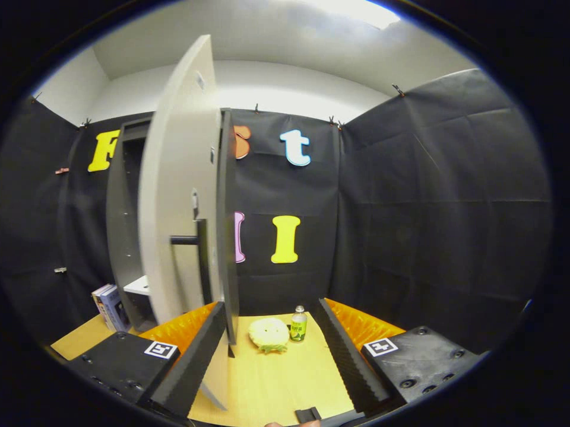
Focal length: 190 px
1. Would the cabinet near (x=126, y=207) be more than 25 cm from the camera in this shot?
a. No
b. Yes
b. Yes
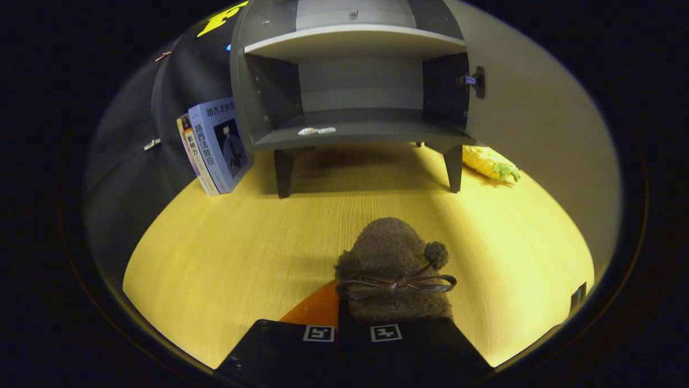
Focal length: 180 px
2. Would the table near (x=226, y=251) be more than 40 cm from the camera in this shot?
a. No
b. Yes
a. No
